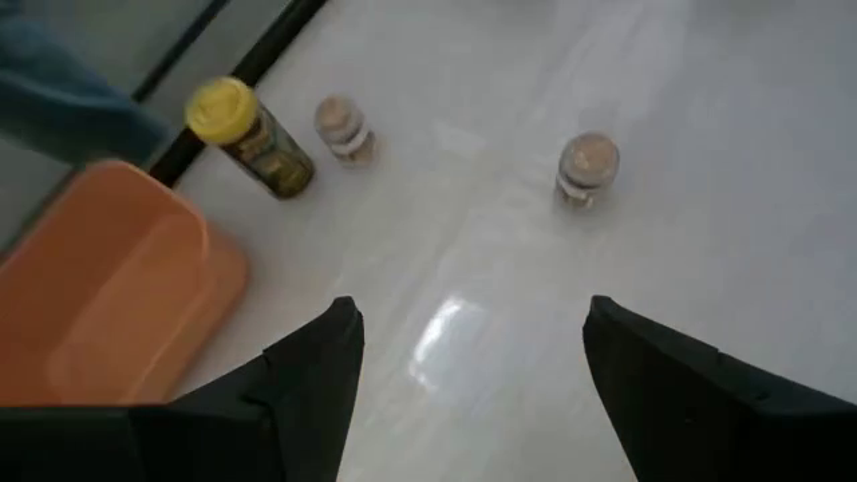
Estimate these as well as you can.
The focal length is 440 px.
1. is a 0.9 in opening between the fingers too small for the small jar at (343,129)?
Yes.
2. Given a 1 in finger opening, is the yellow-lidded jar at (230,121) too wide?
Yes.
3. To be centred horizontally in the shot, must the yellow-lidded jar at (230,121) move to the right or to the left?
Right.
